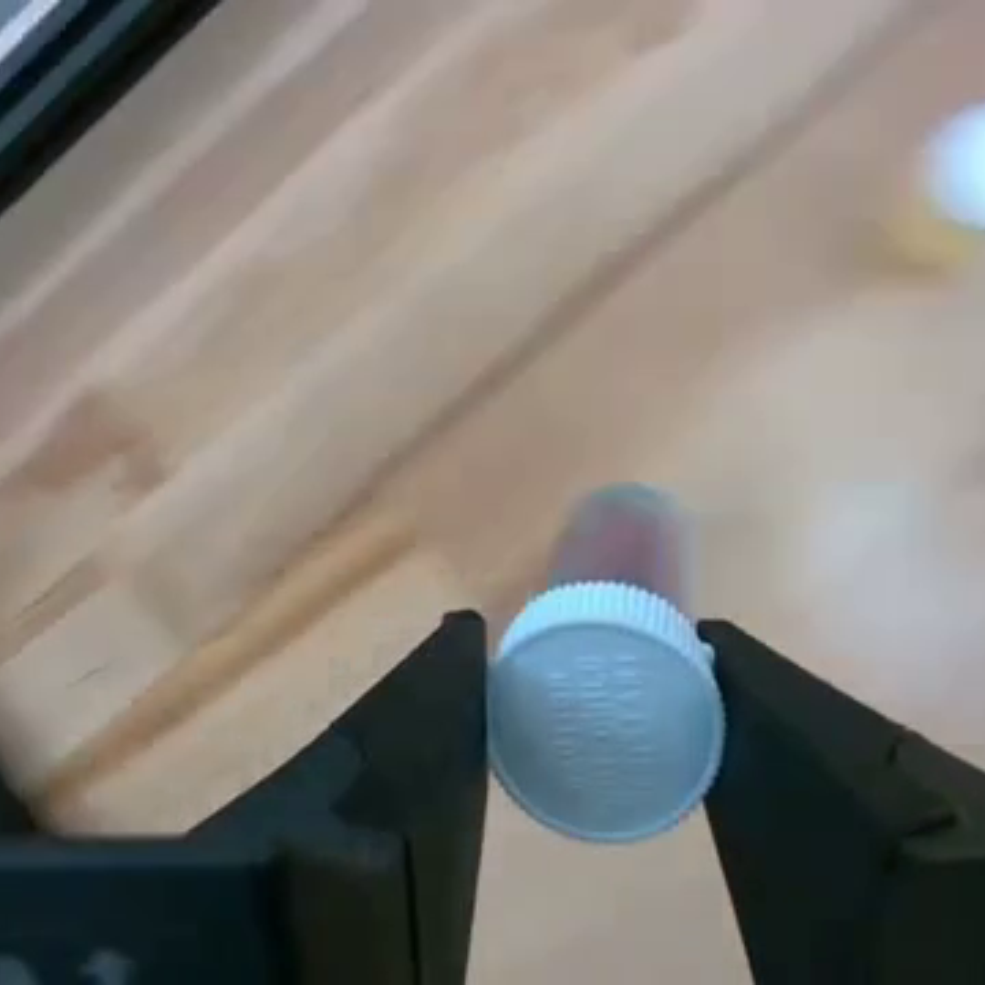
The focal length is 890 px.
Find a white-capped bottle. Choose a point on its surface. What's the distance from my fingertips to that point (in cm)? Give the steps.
Where the fingertips would meet: at (593, 655), depth ≈ 11.0 cm
White-capped bottle: at (606, 718), depth ≈ 9.0 cm
Ahead = object depth − fingertip depth = 9.0 − 11.0 = -2.0 cm
Right of the fingertips ≈ 0.0 cm
Down from the fingertips ≈ 0.3 cm
Distance = √(ahead² + right² + down²) = √((-2.0)² + 0.0² + 0.3²) = 2.0 cm
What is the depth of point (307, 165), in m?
0.262
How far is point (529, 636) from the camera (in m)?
0.091
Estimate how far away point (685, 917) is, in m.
0.259
